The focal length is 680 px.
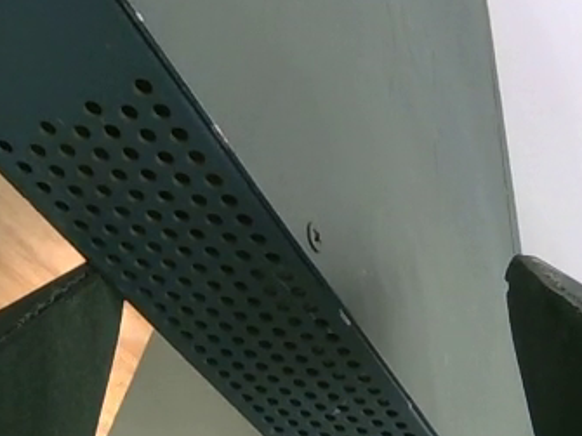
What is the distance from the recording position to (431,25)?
294 mm

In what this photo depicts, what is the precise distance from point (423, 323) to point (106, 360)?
79 millimetres

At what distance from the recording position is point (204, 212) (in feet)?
0.397

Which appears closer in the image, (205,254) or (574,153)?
(205,254)

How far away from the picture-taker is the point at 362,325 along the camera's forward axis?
139 mm

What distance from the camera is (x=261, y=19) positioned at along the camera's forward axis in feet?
0.436

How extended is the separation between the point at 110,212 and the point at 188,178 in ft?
0.060

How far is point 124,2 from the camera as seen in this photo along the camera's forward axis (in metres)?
0.094

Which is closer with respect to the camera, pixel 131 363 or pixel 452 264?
pixel 452 264

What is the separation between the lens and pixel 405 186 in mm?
194

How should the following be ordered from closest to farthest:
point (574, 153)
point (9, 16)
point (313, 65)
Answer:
point (9, 16) < point (313, 65) < point (574, 153)

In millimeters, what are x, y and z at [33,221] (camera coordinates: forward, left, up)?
(459, 172, -2)

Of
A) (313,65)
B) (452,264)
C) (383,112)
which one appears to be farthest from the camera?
(452,264)

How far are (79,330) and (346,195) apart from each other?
62 millimetres

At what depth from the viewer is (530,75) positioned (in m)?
0.906

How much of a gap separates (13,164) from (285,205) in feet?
0.159

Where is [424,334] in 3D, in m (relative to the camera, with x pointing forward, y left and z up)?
(0.174, -0.034, -0.030)

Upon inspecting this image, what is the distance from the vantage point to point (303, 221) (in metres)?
0.127

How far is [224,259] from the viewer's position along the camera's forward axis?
0.129 m

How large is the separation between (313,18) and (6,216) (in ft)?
1.121

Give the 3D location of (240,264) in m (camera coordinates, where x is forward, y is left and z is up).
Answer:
(0.129, 0.009, -0.009)

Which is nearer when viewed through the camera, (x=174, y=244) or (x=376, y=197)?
(x=174, y=244)

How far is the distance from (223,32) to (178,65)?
0.062 feet
